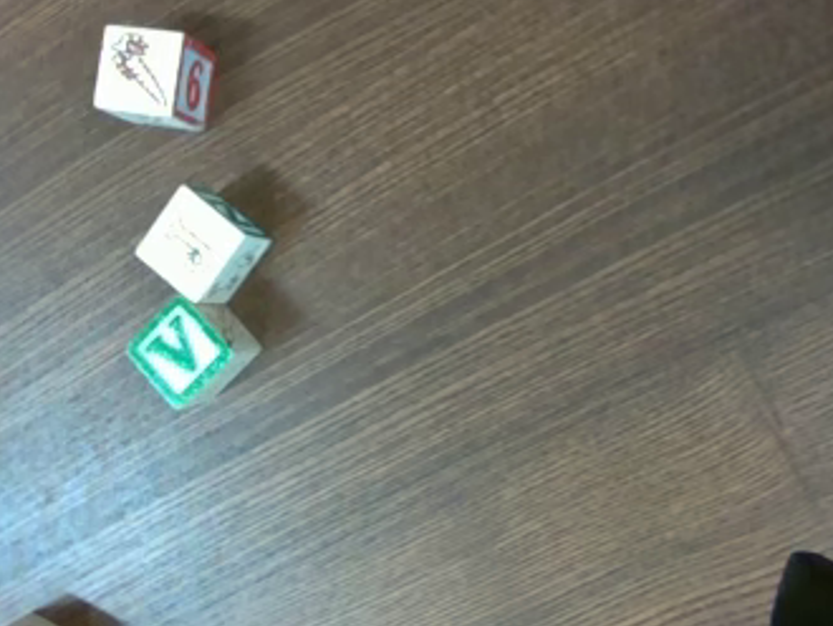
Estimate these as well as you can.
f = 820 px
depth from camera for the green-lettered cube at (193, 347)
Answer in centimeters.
It's about 27.9 cm away.
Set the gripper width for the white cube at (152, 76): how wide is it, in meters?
It's about 0.038 m across.
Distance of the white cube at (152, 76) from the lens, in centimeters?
28.1 cm from the camera.
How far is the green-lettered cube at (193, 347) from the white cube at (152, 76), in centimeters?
Straight line: 9.4 cm.
